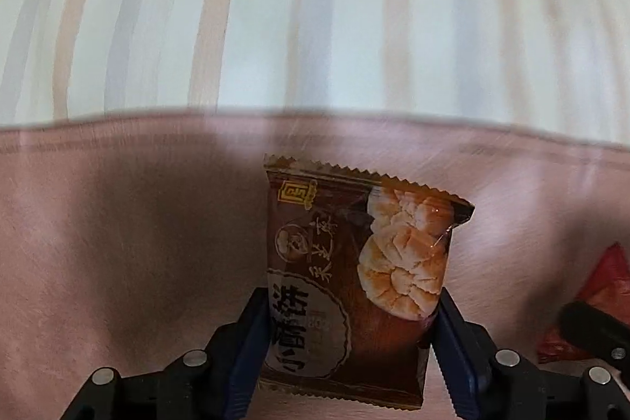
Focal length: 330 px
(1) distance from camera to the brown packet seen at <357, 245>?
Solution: 90 mm
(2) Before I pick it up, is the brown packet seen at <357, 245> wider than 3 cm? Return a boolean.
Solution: True
